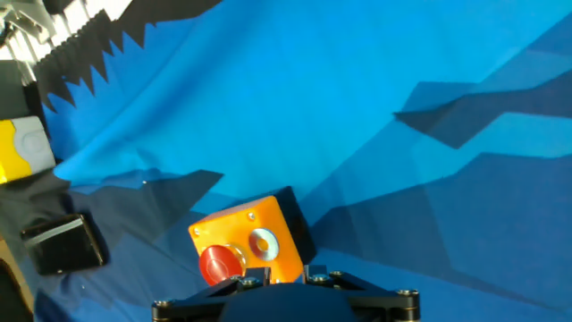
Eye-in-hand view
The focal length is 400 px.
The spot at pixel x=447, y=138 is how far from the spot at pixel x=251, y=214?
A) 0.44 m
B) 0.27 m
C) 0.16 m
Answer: C)
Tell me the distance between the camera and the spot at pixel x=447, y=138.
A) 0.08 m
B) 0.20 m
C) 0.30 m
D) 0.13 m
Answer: C)
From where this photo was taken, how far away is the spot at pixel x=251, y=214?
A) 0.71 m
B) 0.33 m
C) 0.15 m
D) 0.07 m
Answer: B)
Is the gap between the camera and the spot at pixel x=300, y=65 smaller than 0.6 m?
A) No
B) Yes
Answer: B)
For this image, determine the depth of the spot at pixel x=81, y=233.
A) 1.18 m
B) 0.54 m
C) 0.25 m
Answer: B)
